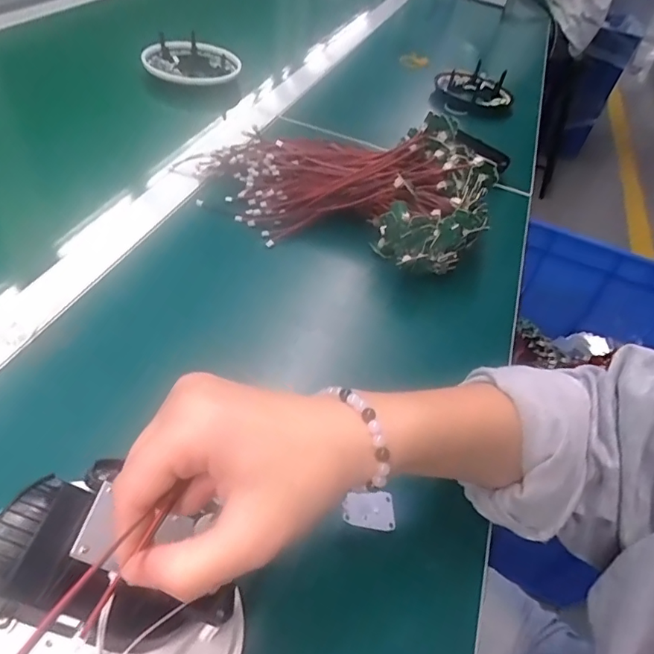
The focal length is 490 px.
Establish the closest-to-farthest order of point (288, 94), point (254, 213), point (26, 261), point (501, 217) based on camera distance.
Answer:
1. point (254, 213)
2. point (501, 217)
3. point (26, 261)
4. point (288, 94)

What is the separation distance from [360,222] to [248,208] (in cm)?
11.5

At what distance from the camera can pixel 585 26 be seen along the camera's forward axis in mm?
1592

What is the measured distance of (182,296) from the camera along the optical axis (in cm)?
42.6

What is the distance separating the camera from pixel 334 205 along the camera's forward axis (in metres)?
0.496

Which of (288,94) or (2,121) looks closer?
(2,121)

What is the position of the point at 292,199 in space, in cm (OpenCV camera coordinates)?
(-3.5, -12.9, 50.0)

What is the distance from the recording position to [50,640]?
192mm

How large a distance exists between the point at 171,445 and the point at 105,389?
0.233 metres

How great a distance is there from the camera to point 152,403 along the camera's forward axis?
392 mm

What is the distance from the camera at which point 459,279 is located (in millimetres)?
476

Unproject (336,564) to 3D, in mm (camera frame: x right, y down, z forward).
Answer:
(6, 144, 298)

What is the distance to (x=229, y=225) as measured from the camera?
1.592ft

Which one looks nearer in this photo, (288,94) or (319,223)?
(319,223)

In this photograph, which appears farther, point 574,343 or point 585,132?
point 585,132

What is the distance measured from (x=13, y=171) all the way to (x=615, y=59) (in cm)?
212.2

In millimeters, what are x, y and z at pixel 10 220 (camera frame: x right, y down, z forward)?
(-668, -226, 1049)

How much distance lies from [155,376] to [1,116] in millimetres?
811

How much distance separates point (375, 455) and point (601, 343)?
0.873 meters

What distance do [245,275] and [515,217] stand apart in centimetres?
34.3

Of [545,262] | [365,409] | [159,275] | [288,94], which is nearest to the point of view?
[365,409]

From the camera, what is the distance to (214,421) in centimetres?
17.8

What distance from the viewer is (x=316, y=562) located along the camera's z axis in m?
0.297
